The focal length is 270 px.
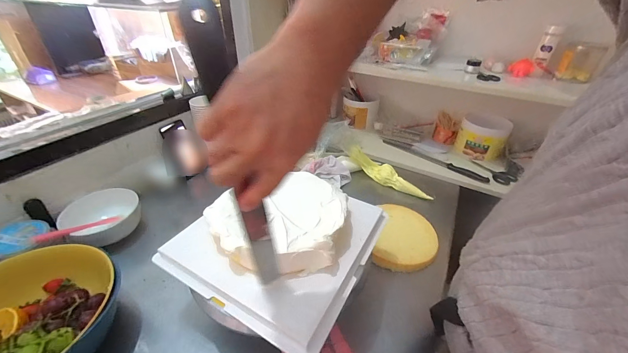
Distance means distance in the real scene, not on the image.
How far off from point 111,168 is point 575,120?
2.766ft

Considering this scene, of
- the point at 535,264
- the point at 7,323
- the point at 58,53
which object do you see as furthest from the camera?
the point at 58,53

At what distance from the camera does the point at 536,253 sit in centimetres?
22.1

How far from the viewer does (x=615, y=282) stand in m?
0.155

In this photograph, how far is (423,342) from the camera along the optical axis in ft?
1.495

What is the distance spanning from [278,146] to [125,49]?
6.823 feet

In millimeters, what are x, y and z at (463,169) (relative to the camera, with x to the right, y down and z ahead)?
(469, -23, 847)

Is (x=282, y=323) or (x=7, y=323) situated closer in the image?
(x=282, y=323)

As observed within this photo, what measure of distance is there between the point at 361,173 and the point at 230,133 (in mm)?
710

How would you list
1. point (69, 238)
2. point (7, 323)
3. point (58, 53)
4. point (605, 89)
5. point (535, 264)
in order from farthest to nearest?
point (58, 53), point (69, 238), point (7, 323), point (535, 264), point (605, 89)

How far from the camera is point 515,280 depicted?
22.9 centimetres

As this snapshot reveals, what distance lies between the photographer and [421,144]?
0.985 metres

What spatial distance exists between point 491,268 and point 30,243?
71.0cm

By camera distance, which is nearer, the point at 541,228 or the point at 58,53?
the point at 541,228

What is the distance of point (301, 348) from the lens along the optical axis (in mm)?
311

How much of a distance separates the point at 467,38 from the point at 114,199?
44.29 inches

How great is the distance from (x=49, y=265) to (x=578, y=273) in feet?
2.383

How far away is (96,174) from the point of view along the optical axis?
645 millimetres

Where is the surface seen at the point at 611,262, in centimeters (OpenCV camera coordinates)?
(17.9, 5.2, 16.3)

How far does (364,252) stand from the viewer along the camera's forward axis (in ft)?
1.412

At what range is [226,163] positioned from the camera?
209 mm

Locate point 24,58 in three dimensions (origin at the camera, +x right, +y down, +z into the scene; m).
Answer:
(-1.642, -0.671, 1.535)
